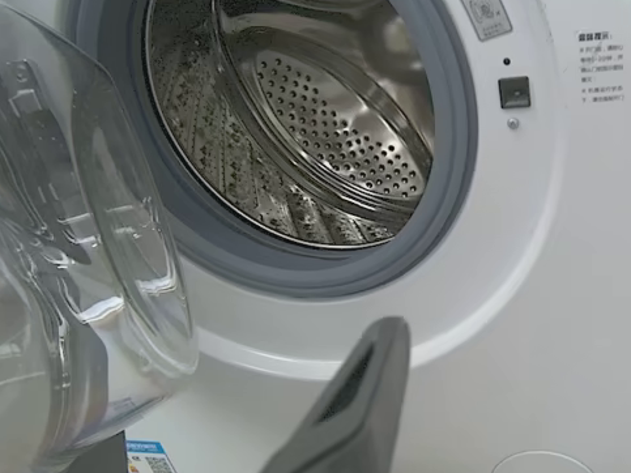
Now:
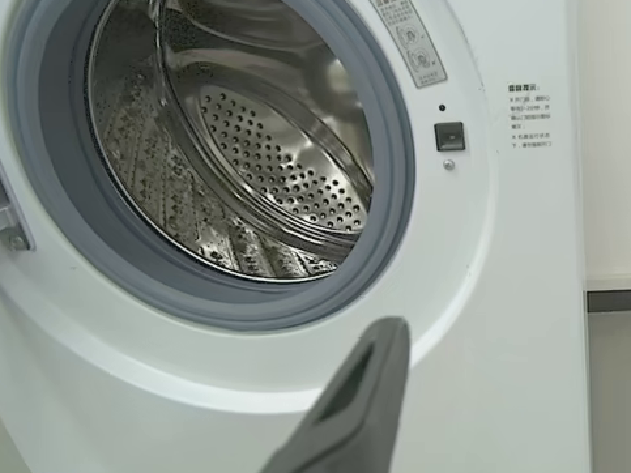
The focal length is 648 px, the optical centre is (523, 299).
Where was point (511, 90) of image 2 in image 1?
[581, 40]
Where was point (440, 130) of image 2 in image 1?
[505, 85]
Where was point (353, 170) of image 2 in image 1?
[409, 135]
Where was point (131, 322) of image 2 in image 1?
[195, 289]
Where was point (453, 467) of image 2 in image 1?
[516, 437]
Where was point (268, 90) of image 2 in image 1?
[323, 54]
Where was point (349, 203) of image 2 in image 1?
[405, 168]
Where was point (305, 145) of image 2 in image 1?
[360, 110]
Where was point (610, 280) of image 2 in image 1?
out of view
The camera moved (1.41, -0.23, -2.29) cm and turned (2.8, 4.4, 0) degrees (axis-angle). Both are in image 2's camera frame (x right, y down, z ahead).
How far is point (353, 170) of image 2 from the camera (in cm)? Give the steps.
In image 1: (409, 135)
Lens distortion: small
With the camera's turn undone = (409, 135) rotated by (-2.8, -4.4, 0) degrees = (358, 166)
Shift in x = 358 - 353 = 5 px, too small to triangulate
Estimated depth ≈ 89.7 cm
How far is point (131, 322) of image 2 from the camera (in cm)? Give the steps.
In image 1: (195, 289)
Lens distortion: small
With the camera's turn undone = (195, 289) rotated by (-2.8, -4.4, 0) degrees = (130, 321)
Shift in x = 130 - 131 = -1 px, too small to triangulate
Estimated depth ≈ 61.1 cm
